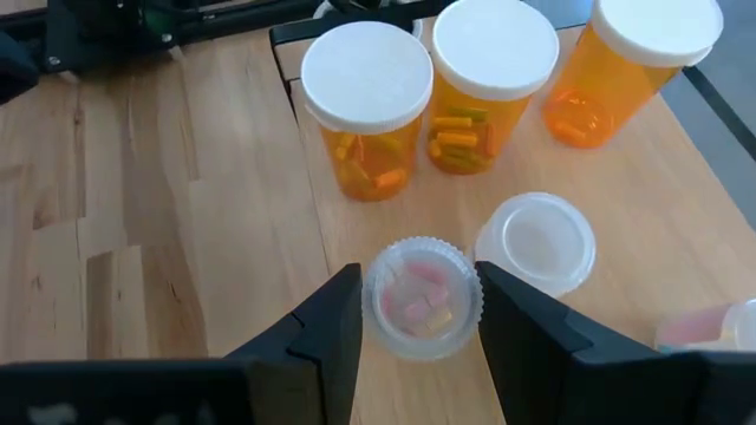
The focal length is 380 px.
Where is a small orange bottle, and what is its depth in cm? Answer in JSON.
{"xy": [366, 63], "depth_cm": 13.0}
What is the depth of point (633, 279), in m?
0.167
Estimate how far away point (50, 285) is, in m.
0.308
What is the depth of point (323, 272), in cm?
31.5
